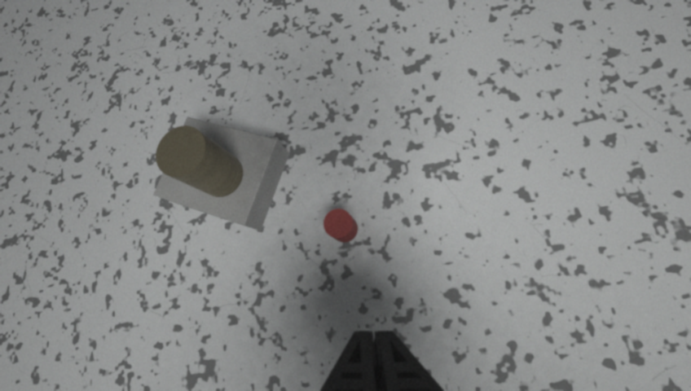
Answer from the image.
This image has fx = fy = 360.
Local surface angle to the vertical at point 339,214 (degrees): 90
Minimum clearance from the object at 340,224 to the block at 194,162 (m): 0.043
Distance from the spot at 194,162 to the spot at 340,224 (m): 0.081
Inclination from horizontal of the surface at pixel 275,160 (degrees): 90
